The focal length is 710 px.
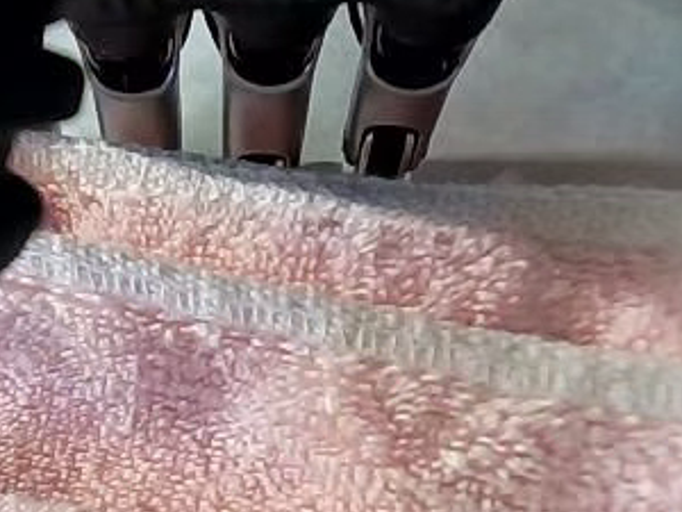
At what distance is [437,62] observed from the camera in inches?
4.76

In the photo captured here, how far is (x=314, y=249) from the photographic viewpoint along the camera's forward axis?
4.68 inches

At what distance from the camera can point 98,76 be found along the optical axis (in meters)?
0.122

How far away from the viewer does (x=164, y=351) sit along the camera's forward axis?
112mm

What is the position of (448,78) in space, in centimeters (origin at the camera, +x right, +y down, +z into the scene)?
(1.6, -2.7, 12.5)

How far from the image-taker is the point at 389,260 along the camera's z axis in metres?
0.119

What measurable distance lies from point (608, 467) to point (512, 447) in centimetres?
1.4

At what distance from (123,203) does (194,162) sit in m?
0.014

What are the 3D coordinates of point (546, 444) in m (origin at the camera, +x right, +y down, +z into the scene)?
(0.030, 0.028, 0.110)

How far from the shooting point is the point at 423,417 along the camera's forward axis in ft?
0.361

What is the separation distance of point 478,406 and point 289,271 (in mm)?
36

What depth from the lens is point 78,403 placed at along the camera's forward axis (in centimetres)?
11.1

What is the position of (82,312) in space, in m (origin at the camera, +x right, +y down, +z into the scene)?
(-0.042, 0.009, 0.112)

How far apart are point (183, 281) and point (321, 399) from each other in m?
0.029

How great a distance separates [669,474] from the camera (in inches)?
4.47

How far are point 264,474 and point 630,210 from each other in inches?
2.72

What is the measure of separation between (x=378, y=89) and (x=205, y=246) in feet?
0.123

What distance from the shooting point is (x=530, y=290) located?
0.391 feet
